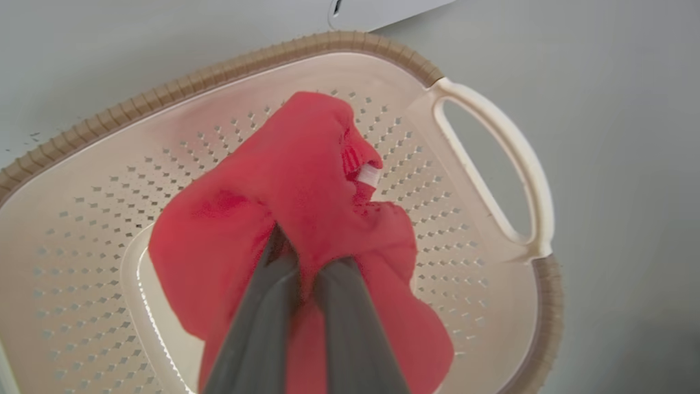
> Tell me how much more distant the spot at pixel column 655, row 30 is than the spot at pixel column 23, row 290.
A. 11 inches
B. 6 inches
A
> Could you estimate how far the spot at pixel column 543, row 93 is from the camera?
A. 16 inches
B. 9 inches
A
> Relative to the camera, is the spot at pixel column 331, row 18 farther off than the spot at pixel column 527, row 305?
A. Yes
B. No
A
